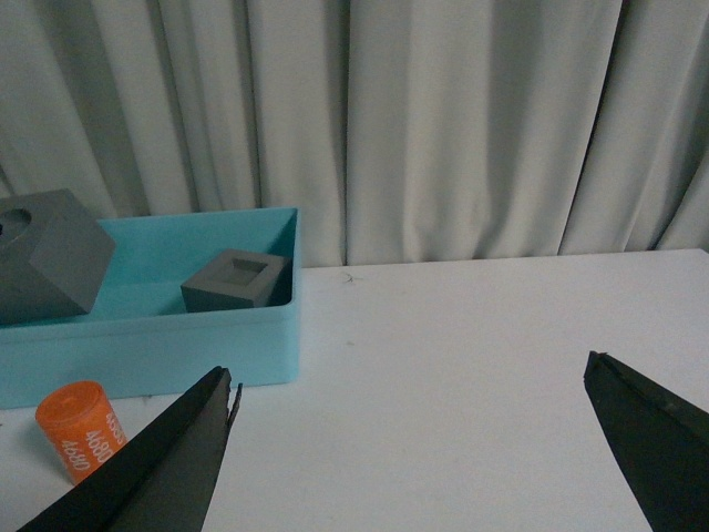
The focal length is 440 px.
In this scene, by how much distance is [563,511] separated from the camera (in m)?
0.339

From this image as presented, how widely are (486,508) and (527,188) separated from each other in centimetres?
41.7

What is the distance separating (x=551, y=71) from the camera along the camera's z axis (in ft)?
1.671

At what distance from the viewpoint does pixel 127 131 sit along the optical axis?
52.5 cm

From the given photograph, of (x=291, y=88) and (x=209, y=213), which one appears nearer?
(x=291, y=88)

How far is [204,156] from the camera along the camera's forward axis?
0.554 m

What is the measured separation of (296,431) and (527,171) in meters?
0.437

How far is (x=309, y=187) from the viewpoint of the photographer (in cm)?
59.3

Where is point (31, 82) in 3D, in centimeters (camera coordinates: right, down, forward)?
(-36.8, -21.5, 49.7)

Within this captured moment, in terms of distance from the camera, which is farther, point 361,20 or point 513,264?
point 513,264

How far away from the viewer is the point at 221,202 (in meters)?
0.592

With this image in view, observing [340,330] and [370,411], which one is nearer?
[370,411]

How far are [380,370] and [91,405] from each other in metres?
0.269

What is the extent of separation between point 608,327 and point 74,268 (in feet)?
1.989

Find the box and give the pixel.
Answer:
(155, 331)

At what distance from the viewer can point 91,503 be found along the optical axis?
0.205 feet

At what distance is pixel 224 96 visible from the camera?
511 mm

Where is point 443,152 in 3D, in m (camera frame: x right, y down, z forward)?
(0.116, -0.156, 0.578)
